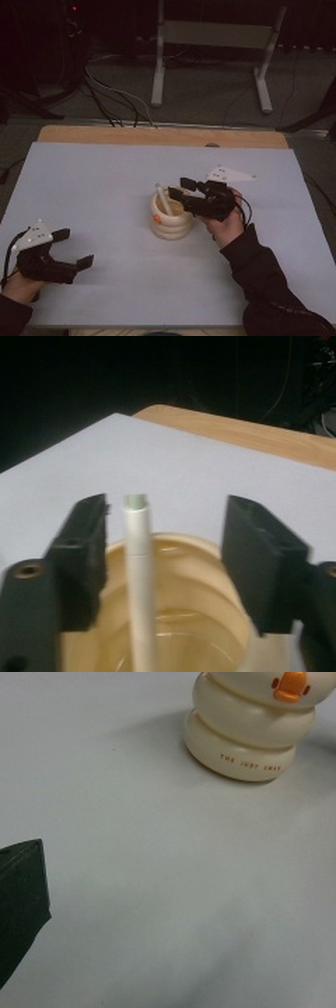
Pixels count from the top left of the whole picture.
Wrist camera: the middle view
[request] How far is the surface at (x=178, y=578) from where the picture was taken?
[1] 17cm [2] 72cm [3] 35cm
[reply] 1
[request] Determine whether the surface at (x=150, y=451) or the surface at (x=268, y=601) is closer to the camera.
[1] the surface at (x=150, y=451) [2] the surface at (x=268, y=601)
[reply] 2
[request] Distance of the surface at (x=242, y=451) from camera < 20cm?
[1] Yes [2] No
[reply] 2
